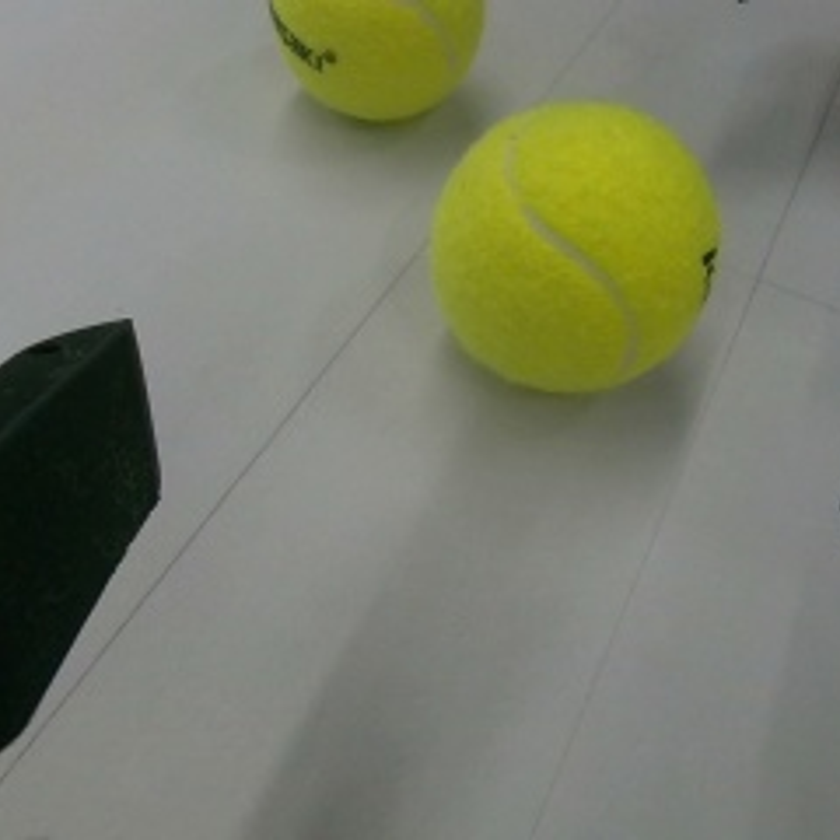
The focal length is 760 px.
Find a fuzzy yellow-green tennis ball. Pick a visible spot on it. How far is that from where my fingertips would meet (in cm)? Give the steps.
Where the fingertips would meet: at (487, 387), depth ≈ 10.8 cm
Fuzzy yellow-green tennis ball: at (379, 54), depth ≈ 21.6 cm
Forward = object depth − fingertip depth = 21.6 − 10.8 = 10.8 cm
Right of the fingertips ≈ -2.6 cm
Down from the fingertips ≈ -10.0 cm
Total distance = √(forward² + right² + down²) = √(10.8² + (-2.6)² + (-10.0)²) = 14.9 cm
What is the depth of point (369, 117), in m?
0.242
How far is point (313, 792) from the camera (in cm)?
14.2
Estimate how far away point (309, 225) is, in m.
0.228
